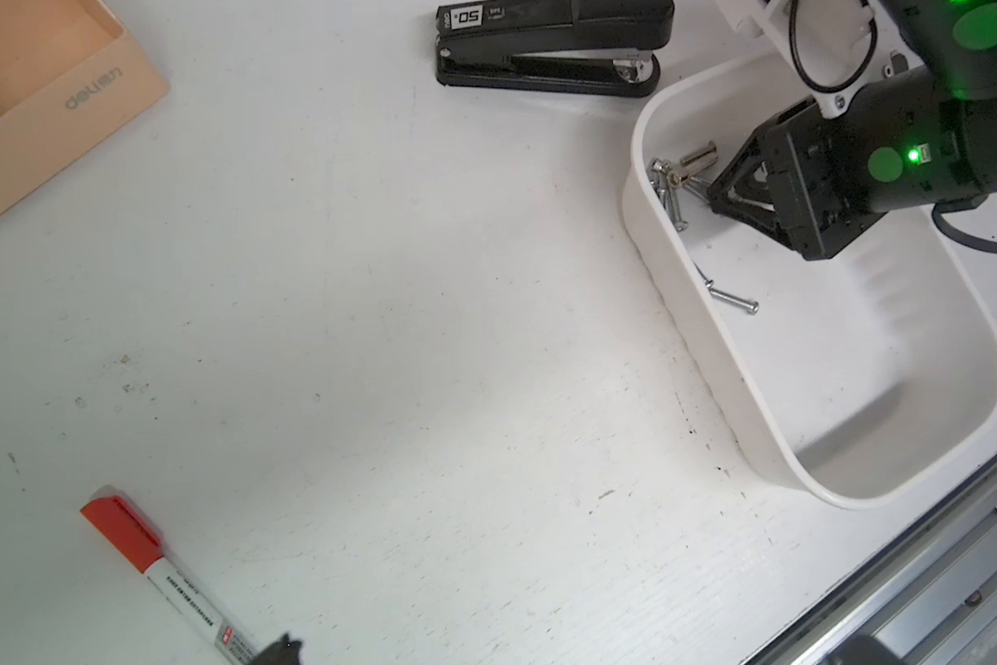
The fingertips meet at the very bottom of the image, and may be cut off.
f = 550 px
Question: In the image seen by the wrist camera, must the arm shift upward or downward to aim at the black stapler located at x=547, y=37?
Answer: Move the hand up.

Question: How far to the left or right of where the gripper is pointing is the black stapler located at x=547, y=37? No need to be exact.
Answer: Should be 19 mm to the left.

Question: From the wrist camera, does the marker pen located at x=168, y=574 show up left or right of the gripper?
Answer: Should be left.

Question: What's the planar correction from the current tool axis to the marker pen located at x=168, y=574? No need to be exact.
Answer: You'd move 201 mm to the left and 124 mm down.

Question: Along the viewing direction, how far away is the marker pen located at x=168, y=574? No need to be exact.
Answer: I'd say 269 mm.

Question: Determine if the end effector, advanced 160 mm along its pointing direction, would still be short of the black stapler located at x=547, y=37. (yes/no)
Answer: yes

